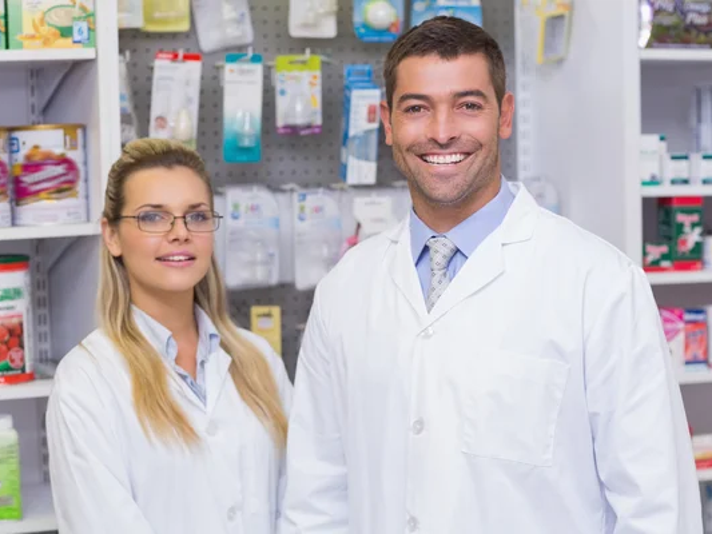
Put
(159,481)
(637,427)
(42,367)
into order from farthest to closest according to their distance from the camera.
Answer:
(42,367) > (159,481) > (637,427)

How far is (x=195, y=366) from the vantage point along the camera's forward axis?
2605 mm

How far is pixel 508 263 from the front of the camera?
2093 mm

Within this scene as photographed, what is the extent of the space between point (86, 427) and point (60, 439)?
68 millimetres

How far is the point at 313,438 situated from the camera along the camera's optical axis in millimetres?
2297

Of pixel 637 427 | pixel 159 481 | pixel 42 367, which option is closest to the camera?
pixel 637 427

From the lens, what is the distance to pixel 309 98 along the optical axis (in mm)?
3416

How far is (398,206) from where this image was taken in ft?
11.9

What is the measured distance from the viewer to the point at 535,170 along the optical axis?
3.84 metres

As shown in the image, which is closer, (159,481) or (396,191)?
(159,481)

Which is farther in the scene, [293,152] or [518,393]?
[293,152]

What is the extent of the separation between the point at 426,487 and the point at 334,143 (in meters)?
1.78

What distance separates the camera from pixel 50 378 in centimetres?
315

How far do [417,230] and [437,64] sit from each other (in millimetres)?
330

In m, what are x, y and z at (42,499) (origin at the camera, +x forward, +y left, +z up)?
(3.22, 0.87, -0.65)

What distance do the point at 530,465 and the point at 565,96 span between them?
6.23 feet

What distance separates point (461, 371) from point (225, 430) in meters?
0.68

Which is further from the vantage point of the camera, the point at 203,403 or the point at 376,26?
the point at 376,26

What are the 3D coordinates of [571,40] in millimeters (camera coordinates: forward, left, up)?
(3609, -671, 706)

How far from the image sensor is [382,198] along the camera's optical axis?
3.49m

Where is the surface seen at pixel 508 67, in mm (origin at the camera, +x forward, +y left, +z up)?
(3846, -506, 664)

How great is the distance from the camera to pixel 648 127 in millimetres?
3985

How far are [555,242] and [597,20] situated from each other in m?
1.57
